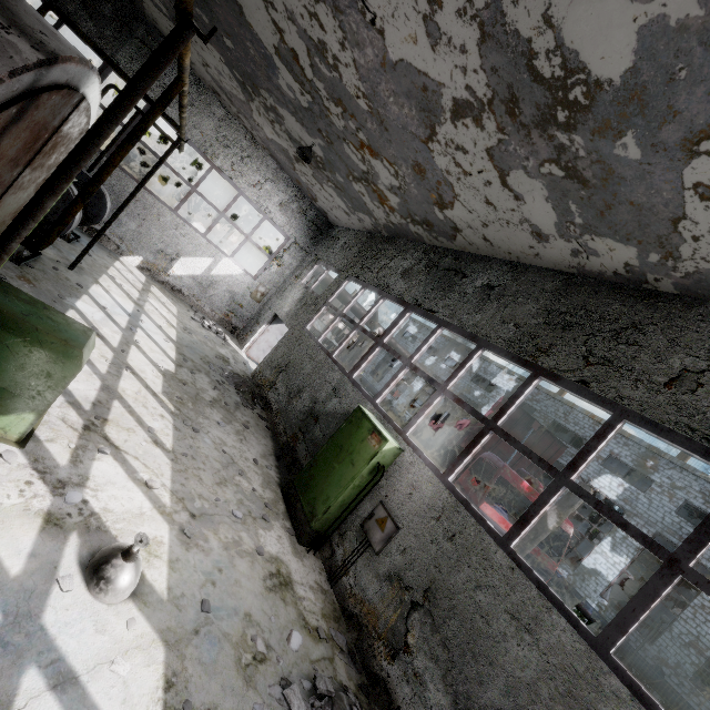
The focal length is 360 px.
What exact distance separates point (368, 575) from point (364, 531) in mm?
650

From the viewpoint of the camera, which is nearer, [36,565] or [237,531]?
[36,565]

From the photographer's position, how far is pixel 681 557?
3.64 m

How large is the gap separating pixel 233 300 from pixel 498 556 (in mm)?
14466

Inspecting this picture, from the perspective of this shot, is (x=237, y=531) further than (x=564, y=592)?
No

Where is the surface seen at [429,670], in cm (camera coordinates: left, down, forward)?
(-94, 398, 447)

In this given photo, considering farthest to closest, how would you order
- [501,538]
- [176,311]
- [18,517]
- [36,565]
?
[176,311] → [501,538] → [18,517] → [36,565]

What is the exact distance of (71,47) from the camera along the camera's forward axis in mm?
3027

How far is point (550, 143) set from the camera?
448 centimetres

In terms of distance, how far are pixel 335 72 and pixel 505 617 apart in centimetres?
891

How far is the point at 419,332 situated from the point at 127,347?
39.9m

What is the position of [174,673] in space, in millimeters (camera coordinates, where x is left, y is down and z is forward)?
(1658, 2934, 3266)

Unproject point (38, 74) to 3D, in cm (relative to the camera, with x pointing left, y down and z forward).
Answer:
(235, -208, 264)

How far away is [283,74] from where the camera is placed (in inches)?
316

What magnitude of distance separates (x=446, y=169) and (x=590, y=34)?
336 cm

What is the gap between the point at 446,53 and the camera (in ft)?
14.7

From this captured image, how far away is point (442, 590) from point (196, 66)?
1592 centimetres

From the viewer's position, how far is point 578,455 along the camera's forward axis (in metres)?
4.75

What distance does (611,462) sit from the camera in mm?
34719

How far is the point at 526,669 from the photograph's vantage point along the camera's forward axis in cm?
390

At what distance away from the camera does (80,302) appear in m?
8.09

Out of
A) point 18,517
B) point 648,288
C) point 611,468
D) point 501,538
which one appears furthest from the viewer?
point 611,468
